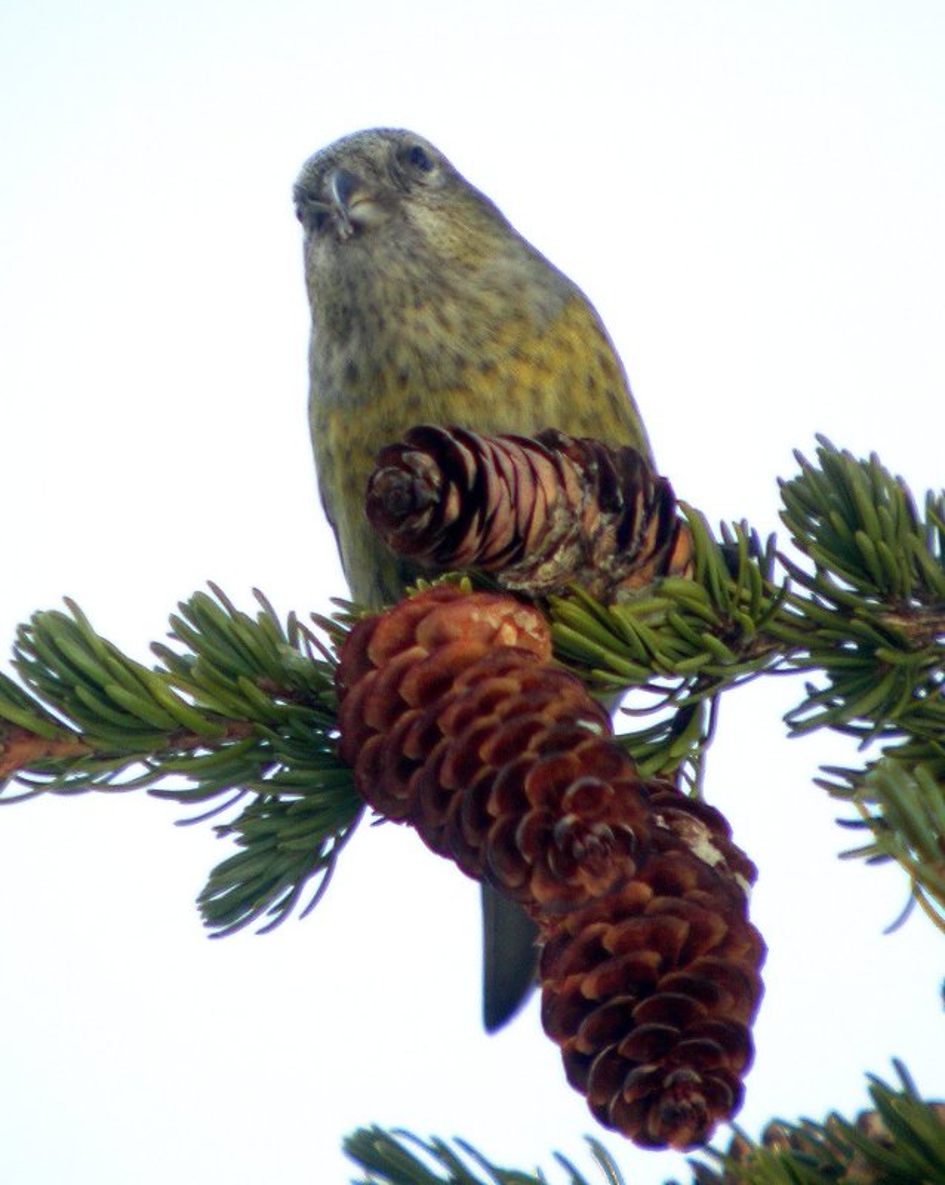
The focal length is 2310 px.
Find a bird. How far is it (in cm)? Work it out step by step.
Location: (442, 365)
Endpoints: (412, 135), (508, 1016)
Apparent size = √((508 - 412)² + (1016 - 135)²) = 886 px
Physical size ≈ 13.5 cm
Distance from the camera = focal length · physical size / apparent size = 2310 · 13.5 / 886 = 35.2 cm
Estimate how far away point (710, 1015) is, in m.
0.20
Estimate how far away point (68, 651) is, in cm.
23.3
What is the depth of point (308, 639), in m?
0.25
